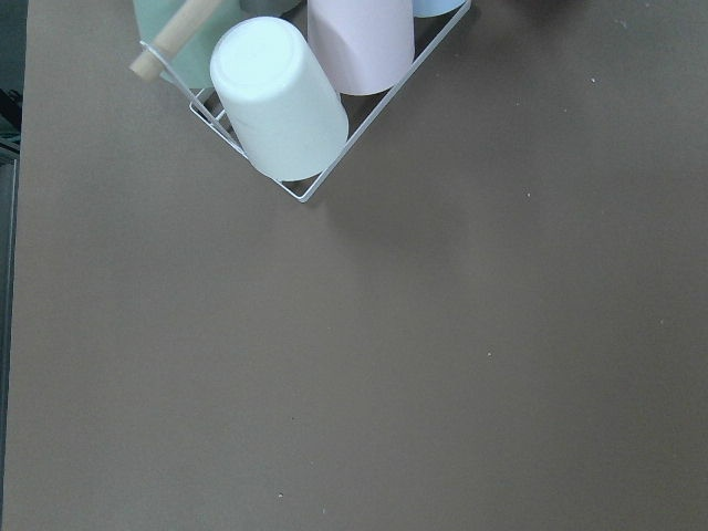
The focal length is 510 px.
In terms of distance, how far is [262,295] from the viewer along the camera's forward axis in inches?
17.32

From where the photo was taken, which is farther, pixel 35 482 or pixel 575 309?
pixel 35 482

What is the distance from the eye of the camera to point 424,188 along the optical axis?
43.6 cm

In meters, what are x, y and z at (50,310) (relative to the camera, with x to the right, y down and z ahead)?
(-0.271, 0.037, 0.458)

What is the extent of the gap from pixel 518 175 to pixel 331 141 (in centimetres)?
17.6

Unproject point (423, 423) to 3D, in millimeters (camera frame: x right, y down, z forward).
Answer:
(55, 125, 416)

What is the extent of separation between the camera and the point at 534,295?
0.42 meters

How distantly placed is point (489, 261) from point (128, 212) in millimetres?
318

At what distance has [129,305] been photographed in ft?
1.48

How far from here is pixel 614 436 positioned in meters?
0.40

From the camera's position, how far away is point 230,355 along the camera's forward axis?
0.44 m

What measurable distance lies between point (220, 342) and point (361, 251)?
0.14 meters

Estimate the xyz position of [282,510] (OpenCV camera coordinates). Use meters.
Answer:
(-0.059, 0.198, 0.420)

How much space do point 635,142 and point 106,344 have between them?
480 millimetres

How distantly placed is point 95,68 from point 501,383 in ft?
1.51

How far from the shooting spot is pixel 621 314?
16.12 inches

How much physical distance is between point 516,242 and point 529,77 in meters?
0.14

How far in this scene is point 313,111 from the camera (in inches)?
12.23

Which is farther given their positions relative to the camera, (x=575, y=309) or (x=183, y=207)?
(x=183, y=207)

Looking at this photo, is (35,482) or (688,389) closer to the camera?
(688,389)

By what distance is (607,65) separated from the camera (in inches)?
16.98
